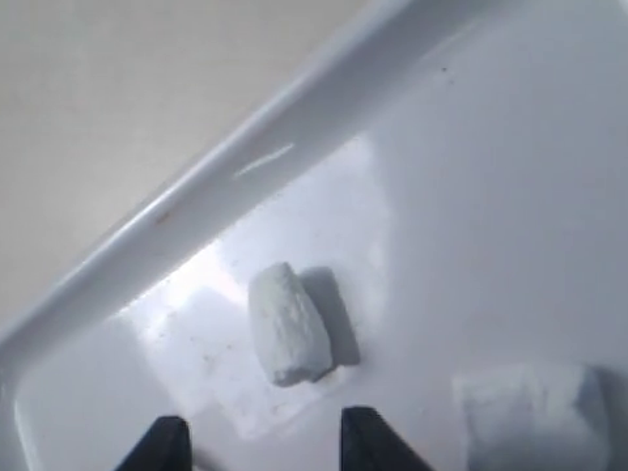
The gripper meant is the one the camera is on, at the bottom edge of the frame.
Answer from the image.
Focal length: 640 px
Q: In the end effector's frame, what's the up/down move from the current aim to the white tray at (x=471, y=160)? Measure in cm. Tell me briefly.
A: Just 5.0 centimetres up.
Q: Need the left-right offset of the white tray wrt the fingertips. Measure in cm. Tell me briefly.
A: 4.5 centimetres to the right.
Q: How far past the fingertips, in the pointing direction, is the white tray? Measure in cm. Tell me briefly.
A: Close to 3.9 centimetres.
